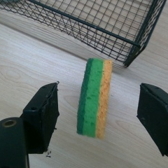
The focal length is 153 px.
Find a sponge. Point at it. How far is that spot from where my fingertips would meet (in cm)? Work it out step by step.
Where the fingertips would meet: pixel (97, 92), depth ~ 11.2 cm
Sponge: pixel (94, 97), depth ~ 14.2 cm
Forward = object depth - fingertip depth = 14.2 - 11.2 = 3.0 cm
Right of the fingertips ~ 0.0 cm
Down from the fingertips ~ 0.6 cm
Total distance = sqrt(forward**2 + right**2 + down**2) = sqrt(3.0**2 + 0.0**2 + 0.6**2) = 3.1 cm
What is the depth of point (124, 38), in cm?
16.9
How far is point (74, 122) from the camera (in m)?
0.24
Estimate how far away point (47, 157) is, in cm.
22.8
